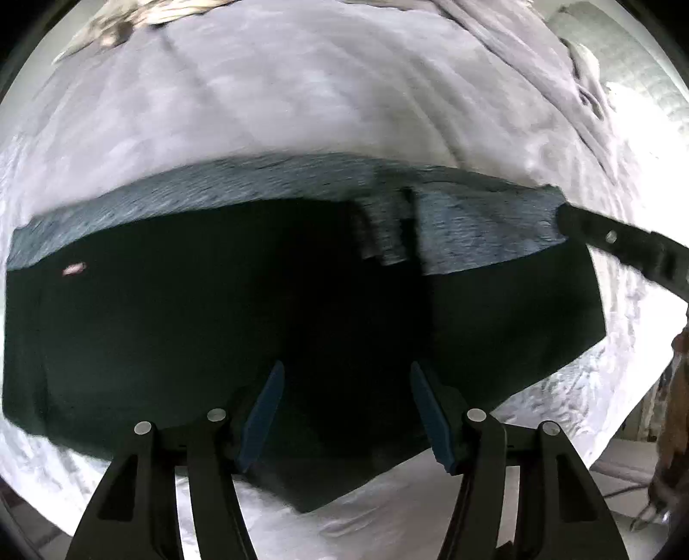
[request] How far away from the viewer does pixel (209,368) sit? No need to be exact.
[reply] 127 millimeters.
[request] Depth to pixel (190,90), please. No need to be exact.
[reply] 155 millimeters.
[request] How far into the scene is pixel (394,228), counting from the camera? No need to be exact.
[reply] 150 millimeters.
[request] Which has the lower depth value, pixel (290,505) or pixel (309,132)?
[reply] Pixel (290,505).
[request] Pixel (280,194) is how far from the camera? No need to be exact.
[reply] 145 millimeters.
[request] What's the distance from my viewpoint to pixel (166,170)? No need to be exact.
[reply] 144 millimeters.
